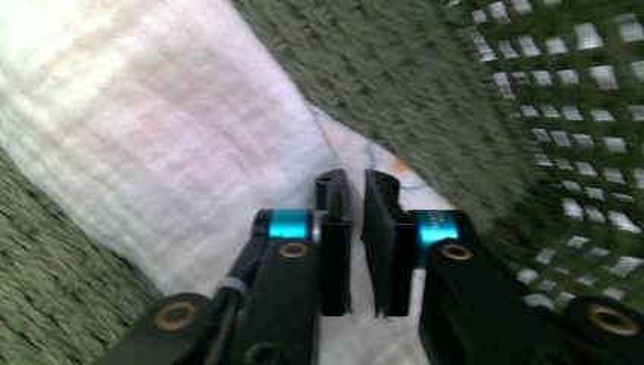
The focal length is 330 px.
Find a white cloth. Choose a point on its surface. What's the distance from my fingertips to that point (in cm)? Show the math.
Where the fingertips would meet: at (350, 204), depth ~ 11.4 cm
White cloth: at (161, 133), depth ~ 10.8 cm
Ahead = object depth - fingertip depth = 10.8 - 11.4 = -0.6 cm
Right of the fingertips ~ -6.2 cm
Down from the fingertips ~ -2.4 cm
Distance = sqrt(ahead**2 + right**2 + down**2) = sqrt((-0.6)**2 + (-6.2)**2 + (-2.4)**2) = 6.7 cm
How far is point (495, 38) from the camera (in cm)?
11.6
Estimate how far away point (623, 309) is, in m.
0.056
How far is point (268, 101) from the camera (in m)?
0.114
